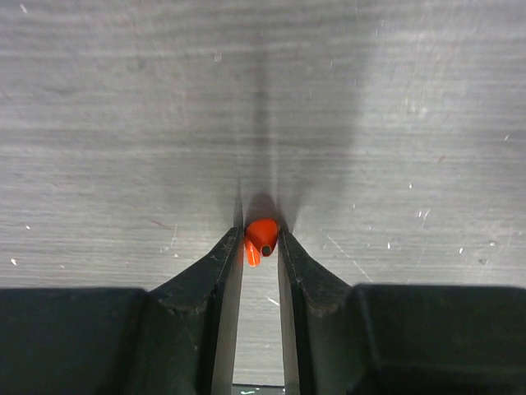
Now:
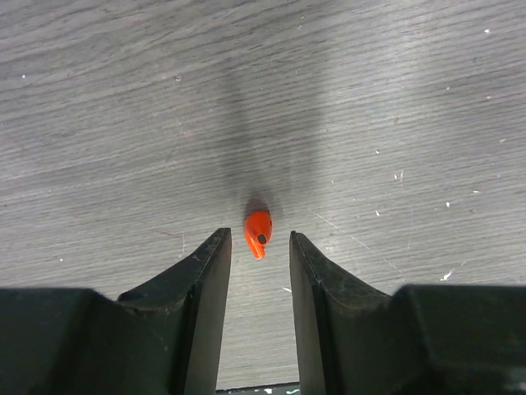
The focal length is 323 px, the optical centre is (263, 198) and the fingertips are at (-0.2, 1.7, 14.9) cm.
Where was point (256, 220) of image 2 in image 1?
[263, 228]
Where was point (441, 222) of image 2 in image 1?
[447, 266]
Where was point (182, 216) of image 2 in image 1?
[179, 209]
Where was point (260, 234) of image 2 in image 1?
[266, 245]
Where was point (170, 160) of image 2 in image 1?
[183, 146]
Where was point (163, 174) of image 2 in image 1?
[171, 160]
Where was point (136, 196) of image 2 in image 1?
[132, 177]
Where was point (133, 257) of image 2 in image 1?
[113, 240]
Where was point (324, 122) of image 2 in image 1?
[366, 143]
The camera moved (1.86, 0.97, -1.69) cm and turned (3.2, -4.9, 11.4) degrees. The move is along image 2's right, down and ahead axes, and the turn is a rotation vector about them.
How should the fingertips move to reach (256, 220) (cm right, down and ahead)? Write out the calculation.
In image 1: (263, 228)
Lens distortion: small
Without the rotation = (263, 228) rotated by (-3.2, 4.9, -11.4) degrees = (298, 243)
Shift in x = 298 - 256 = 42 px
Pixels from centre = 298 - 263 = 35 px
Depth = (focal length * move right - pixels from centre * move ahead) / shift = (323 * 1.86 - 35 * (-1.69)) / 42 = (600.78 - (-59.15)) / 42 = 659.93 / 42 = 15.7 cm
Right of the camera = (x - centre x) * depth / focal length = (256 - 263) * 15.7 / 323 = -0.3 cm
Down from the camera = (y - centre y) * depth / focal length = (220 - 198) * 15.7 / 323 = 1.1 cm
Offset = (right, down, depth) - fingertips = (-0.3, 1.1, 15.7) - (-0.2, 1.7, 14.9) = (-0.1, -0.6, 0.8) cm
Would closing now pinch that exact spot? maybe
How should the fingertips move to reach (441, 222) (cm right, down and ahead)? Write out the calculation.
In image 1: (447, 266)
Lens distortion: small
Without the rotation = (447, 266) rotated by (-3.2, 4.9, -11.4) degrees = (500, 246)
Shift in x = 500 - 441 = 59 px
Pixels from centre = 500 - 263 = 237 px
Depth = (focal length * move right - pixels from centre * move ahead) / shift = (323 * 1.86 - 237 * (-1.69)) / 59 = (600.78 - (-400.53)) / 59 = 1001.31 / 59 = 17.0 cm
Right of the camera = (x - centre x) * depth / focal length = (441 - 263) * 17.0 / 323 = 9.4 cm
Down from the camera = (y - centre y) * depth / focal length = (222 - 198) * 17.0 / 323 = 1.3 cm
Offset = (right, down, depth) - fingertips = (9.4, 1.3, 17.0) - (-0.2, 1.7, 14.9) = (9.6, -0.4, 2.1) cm
Would closing now pinch that exact spot? no
